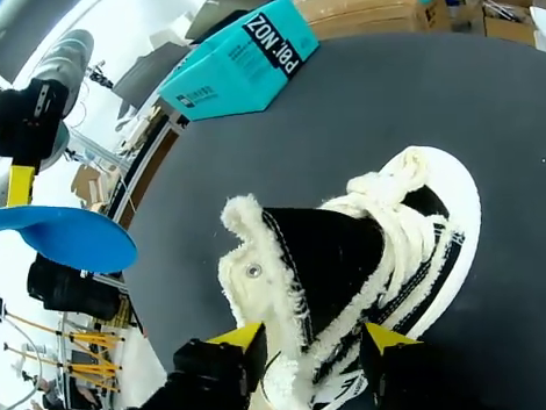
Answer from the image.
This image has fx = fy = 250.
Question: Estimate the camera's range to the shoe seen at (364,259).
Answer: The depth at the shoe seen at (364,259) is 4.0 in.

Question: Which is more close to camera, point (195,368) or point (397,106)?
Answer: Between point (195,368) and point (397,106), the one that comes first in depth is point (195,368).

Question: Find the distance between point (335,117) and the camera.
Answer: Along the camera's viewing axis, point (335,117) is 11.8 in out.

